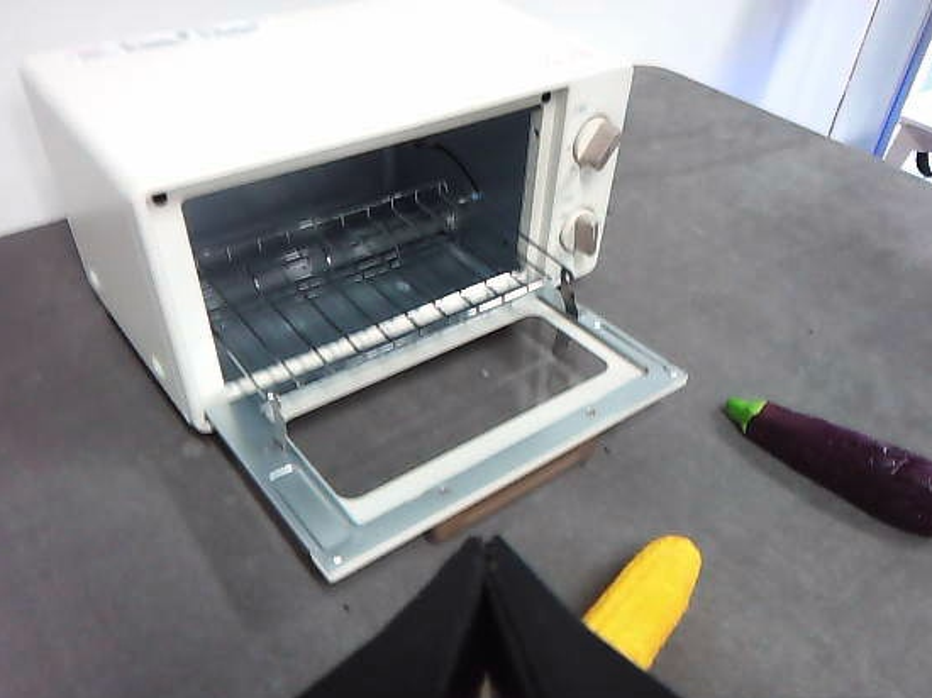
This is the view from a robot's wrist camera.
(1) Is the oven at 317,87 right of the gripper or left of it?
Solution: left
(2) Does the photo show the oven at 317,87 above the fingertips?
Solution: yes
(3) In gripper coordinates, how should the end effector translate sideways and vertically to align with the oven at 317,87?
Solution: left: 10.4 centimeters, up: 9.0 centimeters
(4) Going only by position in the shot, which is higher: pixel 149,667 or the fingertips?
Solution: the fingertips
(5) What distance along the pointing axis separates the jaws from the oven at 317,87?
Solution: 41.4 centimeters
